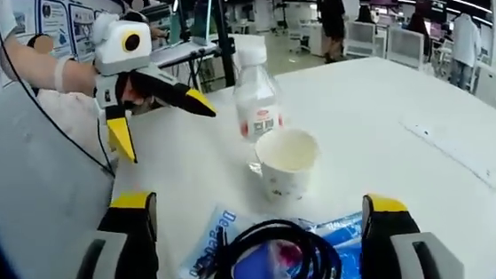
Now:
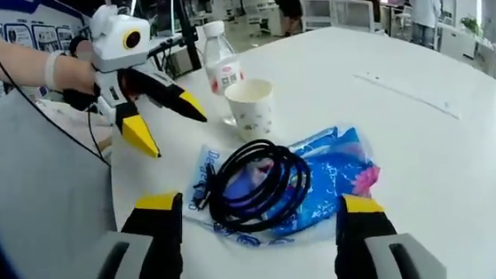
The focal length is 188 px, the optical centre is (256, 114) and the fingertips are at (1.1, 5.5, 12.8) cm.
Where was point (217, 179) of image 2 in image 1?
[229, 252]
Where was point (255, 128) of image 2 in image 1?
[286, 195]
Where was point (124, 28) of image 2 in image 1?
[123, 32]
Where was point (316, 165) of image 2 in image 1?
[349, 258]
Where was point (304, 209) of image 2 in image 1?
out of view
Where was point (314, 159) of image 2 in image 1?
[349, 251]
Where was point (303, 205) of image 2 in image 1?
out of view
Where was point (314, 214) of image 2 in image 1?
out of view
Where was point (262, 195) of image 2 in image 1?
out of view
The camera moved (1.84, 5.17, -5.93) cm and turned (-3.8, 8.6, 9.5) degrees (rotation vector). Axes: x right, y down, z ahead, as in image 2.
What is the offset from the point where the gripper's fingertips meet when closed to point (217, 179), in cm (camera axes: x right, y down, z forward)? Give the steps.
Same point in image 1: (229, 252)
Lens distortion: too large to triangulate
Estimated depth ~ 20.9 cm
Right of the camera ~ -4.6 cm
Down from the camera ~ 7.6 cm
From the fingertips = (right, down, depth) - fingertips = (-4.6, 7.6, 20.9) - (1.1, 5.5, 12.8) = (-5.7, 2.1, 8.1) cm
Between the fingers? no
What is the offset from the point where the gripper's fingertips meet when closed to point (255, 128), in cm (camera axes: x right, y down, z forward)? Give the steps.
Same point in image 1: (286, 195)
Lens distortion: too large to triangulate
Estimated depth ~ 25.8 cm
Right of the camera = (x - centre x) * depth / focal length = (255 - 256) * 25.8 / 188 = -0.1 cm
Down from the camera = (y - centre y) * depth / focal length = (128 - 114) * 25.8 / 188 = 1.9 cm
From the fingertips = (right, down, depth) - fingertips = (-0.1, 1.9, 25.8) - (1.1, 5.5, 12.8) = (-1.2, -3.6, 13.0) cm
Between the fingers? no
